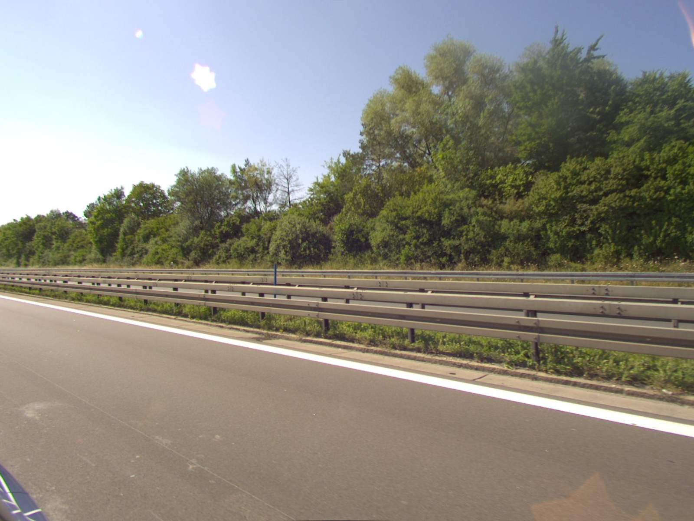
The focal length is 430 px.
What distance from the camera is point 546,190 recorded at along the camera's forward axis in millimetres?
23855

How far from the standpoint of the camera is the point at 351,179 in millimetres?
35515

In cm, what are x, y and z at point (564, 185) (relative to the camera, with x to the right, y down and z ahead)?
(1157, -387, 2315)

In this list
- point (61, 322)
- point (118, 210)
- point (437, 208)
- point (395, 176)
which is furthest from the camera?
point (118, 210)

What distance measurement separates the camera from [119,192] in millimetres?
67847

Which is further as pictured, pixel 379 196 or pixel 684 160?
pixel 379 196

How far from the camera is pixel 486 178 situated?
28.5 m

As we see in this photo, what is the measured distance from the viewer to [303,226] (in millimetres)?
35169

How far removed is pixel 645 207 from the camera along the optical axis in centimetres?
2067

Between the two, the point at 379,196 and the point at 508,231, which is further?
the point at 379,196

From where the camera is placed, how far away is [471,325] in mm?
6264

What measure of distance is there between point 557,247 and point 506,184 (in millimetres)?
5485

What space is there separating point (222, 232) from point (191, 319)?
33951mm

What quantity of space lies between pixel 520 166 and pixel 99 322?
24.6m

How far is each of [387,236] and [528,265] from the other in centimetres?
953

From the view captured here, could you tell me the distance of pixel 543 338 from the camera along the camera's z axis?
5.56 metres

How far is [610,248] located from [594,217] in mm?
1648

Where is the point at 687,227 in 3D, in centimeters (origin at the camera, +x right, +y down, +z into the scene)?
(1530, -146, 1969)

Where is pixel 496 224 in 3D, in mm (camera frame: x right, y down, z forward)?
(8617, -2011, 25072)

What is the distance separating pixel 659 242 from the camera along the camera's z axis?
789 inches

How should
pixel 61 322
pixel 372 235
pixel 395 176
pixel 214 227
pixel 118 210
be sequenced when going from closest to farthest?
1. pixel 61 322
2. pixel 372 235
3. pixel 395 176
4. pixel 214 227
5. pixel 118 210

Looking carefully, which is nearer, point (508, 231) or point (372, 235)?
point (508, 231)

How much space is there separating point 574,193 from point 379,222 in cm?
1307
